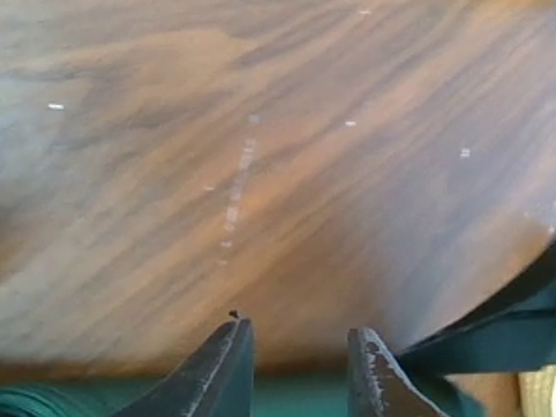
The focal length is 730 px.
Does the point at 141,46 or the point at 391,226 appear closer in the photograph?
the point at 141,46

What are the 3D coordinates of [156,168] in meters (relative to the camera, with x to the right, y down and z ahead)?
(-0.030, -0.010, 0.188)

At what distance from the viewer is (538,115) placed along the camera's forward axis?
410 mm

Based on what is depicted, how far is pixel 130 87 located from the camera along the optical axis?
17.5 centimetres

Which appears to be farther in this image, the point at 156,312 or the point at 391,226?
the point at 391,226

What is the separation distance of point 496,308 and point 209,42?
0.545 feet

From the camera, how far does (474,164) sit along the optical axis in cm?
35.1

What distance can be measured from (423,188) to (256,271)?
0.362 ft

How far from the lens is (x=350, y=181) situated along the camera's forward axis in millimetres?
263

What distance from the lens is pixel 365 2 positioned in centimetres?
24.3

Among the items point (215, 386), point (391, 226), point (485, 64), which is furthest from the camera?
point (485, 64)

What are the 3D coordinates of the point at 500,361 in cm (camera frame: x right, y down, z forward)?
(9.6, 6.6, 30.7)

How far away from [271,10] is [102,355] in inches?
4.09

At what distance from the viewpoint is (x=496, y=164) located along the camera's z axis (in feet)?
1.24

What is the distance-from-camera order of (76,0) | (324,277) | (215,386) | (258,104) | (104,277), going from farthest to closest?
1. (324,277)
2. (258,104)
3. (104,277)
4. (76,0)
5. (215,386)

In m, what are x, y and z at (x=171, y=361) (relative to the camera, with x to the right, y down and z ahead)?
(-0.030, 0.043, 0.210)

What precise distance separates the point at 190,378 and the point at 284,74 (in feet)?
0.42

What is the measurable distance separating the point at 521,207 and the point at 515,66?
9.9 centimetres

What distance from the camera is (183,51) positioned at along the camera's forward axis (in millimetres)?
185

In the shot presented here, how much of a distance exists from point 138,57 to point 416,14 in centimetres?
13.4

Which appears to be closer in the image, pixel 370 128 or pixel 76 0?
pixel 76 0

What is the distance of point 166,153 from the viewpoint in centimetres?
18.9

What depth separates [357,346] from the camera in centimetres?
12.8
